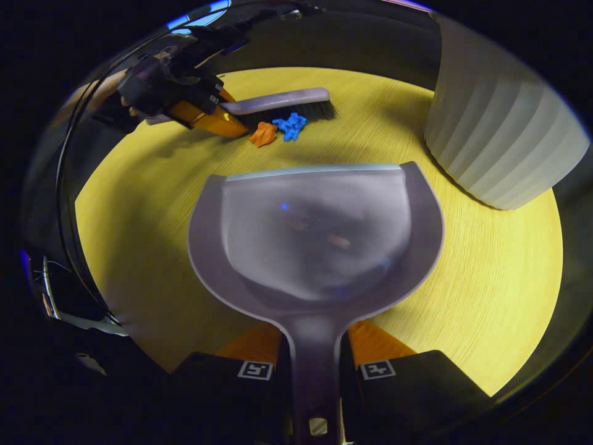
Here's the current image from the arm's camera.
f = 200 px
Straight-line distance, the spot at pixel <458, 333> to the spot at pixel <240, 215>, in inches? Roughly 9.4 in.
Measure the spot at pixel <428, 253> to the spot at pixel <285, 156>, straight line. [inches] Roughly 7.4 in.
Work out whether the spot at pixel <240, 215> or the spot at pixel <285, 156> is the more distant one. The spot at pixel <285, 156>.
Depth to the spot at pixel <428, 253>, please. [inches] Roughly 4.6 in.
In terms of depth, which comes first from the camera: the spot at pixel <458, 333> or the spot at pixel <372, 148>? The spot at pixel <458, 333>.
